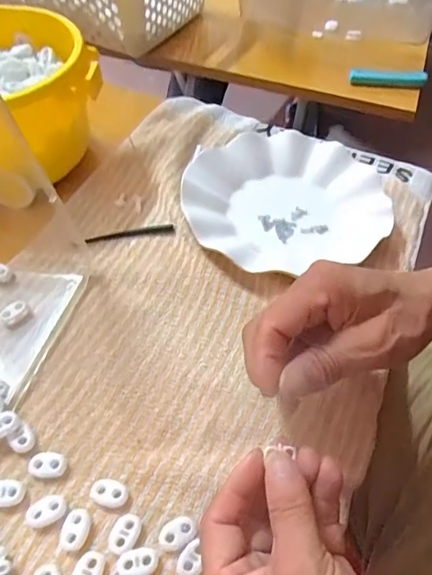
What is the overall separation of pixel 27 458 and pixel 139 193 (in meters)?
0.253

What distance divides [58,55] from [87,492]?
0.410 m

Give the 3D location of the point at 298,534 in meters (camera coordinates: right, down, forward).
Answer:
(0.038, 0.114, 0.211)

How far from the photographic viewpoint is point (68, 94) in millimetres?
409

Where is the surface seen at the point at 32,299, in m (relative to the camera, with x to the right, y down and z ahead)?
(-0.141, 0.011, 0.387)

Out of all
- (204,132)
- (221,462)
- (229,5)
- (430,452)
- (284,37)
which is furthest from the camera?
(229,5)

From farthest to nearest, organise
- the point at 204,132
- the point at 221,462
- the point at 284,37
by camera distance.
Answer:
the point at 284,37
the point at 204,132
the point at 221,462

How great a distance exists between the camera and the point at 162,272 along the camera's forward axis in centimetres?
40.9

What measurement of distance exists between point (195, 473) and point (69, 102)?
12.14 inches

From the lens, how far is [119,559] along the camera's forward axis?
27.0 cm

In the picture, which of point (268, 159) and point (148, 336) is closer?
point (148, 336)

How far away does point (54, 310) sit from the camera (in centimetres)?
38.2

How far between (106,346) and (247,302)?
0.113m

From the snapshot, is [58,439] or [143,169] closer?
[58,439]

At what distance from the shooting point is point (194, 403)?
0.334 m

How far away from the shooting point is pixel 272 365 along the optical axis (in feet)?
0.868

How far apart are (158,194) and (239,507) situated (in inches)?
11.95

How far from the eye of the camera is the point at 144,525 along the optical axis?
28.4 centimetres

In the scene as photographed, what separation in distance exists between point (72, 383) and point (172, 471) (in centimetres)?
9.8

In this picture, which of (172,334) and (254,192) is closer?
(172,334)

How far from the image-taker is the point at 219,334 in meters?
0.369

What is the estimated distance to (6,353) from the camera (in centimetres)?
35.9

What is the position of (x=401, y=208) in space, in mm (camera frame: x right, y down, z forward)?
(180, -76, 458)
